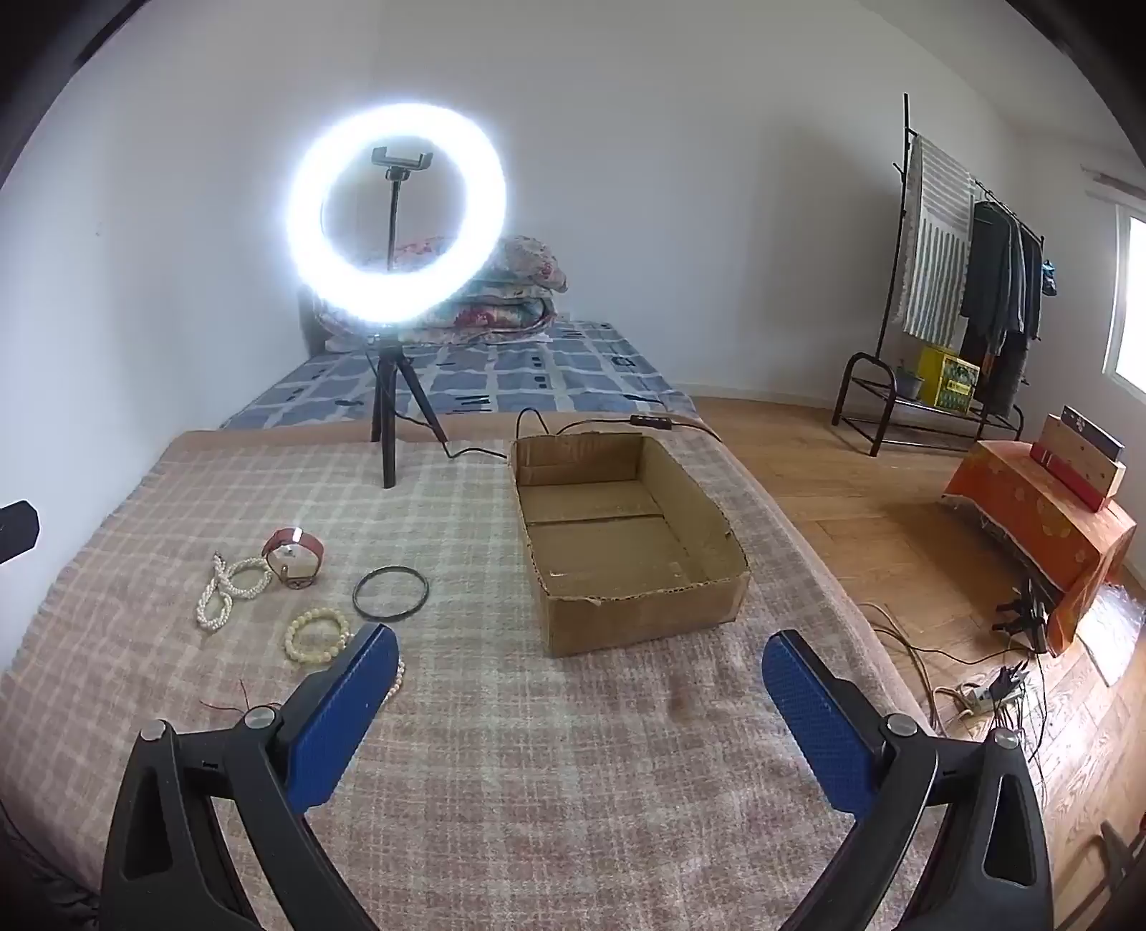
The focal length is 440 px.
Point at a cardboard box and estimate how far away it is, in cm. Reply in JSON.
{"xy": [634, 557], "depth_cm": 42.3}
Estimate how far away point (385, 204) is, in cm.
130.7
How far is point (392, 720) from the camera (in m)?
0.261
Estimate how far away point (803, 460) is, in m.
1.444
